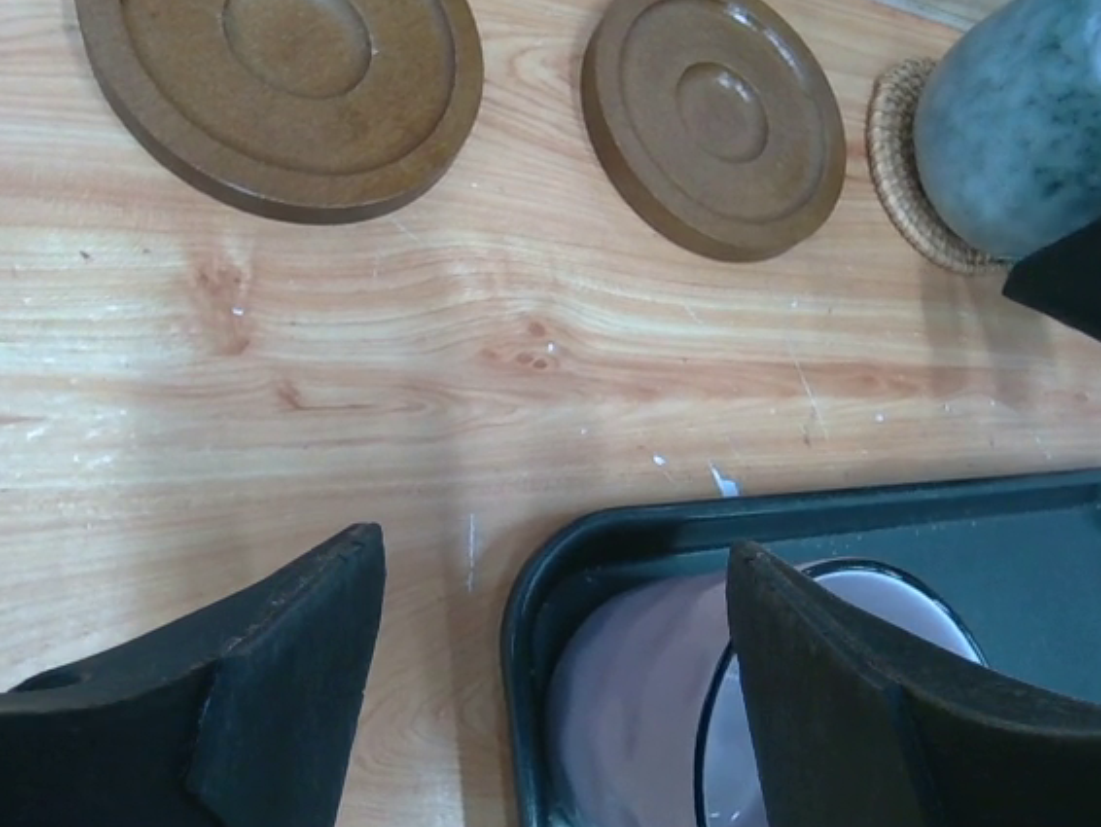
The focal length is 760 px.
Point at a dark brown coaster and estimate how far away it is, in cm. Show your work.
Position in the image: (304, 102)
Opposite edges: (111, 104), (477, 104)
Size in the image = 477 - 111 = 366 px
Physical size ≈ 10.0 cm
Distance from the camera = focal length × physical size / size in the image = 760 × 10.0 / 366 = 20.8 cm
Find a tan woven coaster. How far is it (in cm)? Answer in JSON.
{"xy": [897, 90], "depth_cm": 32.3}
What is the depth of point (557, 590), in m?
0.226
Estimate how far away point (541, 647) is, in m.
0.221
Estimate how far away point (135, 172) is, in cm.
19.8
